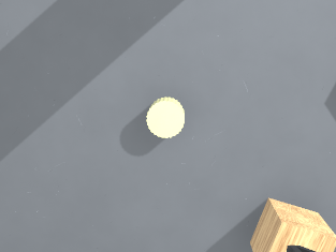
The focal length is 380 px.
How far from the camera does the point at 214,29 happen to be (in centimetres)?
34.1

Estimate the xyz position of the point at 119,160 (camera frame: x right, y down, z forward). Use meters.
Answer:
(-0.048, 0.034, 0.371)

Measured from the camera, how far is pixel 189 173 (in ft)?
1.220

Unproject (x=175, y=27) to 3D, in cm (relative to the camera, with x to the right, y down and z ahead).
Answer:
(0.7, -8.8, 34.2)

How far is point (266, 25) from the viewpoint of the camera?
339 millimetres

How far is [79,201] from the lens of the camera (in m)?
0.383

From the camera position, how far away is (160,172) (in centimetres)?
37.3

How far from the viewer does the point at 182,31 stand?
13.48 inches

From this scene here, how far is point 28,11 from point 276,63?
22.9 cm

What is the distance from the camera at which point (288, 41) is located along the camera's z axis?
0.341 meters

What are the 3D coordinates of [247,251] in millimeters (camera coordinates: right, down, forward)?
(83, 132, 389)

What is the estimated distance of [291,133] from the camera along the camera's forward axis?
1.179 ft

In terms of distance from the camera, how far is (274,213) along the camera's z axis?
346 millimetres

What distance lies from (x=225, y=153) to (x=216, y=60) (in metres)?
0.090
